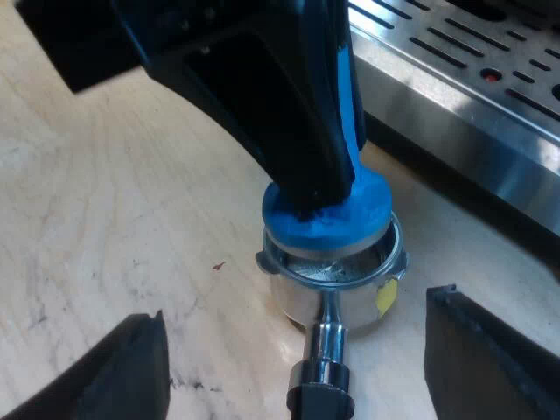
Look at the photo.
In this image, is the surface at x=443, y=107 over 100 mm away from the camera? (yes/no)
Yes.
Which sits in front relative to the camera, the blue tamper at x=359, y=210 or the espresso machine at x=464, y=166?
The blue tamper.
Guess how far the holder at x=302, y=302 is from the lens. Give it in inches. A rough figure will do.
9 in.
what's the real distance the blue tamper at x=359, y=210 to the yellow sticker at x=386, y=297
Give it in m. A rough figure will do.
0.05 m.
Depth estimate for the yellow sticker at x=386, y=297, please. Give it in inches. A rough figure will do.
9 in.
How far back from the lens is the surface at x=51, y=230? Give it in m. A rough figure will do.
0.28 m.
